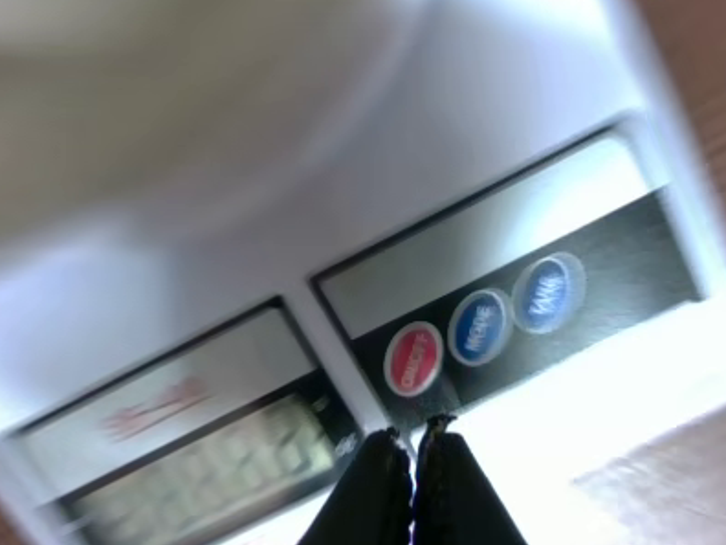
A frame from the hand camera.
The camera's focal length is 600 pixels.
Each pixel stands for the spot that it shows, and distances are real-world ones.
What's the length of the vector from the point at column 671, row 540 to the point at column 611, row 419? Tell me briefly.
Around 0.037 m.
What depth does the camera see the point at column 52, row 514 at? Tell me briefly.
0.130 m or so.
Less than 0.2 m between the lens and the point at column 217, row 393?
Yes
